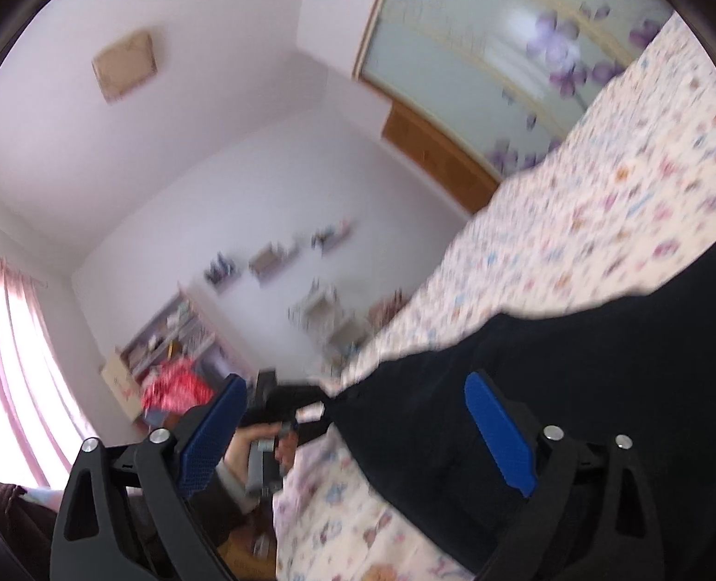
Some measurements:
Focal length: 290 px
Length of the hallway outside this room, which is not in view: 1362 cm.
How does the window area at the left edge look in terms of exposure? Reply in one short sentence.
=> It is very bright and looks overexposed.
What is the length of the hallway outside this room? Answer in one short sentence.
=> The hallway is 1362 cm long.
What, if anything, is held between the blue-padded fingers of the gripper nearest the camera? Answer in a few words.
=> Nothing clearly held
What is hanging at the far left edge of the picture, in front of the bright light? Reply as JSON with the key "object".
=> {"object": "pink curtain"}
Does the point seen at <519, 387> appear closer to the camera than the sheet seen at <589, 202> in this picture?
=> yep
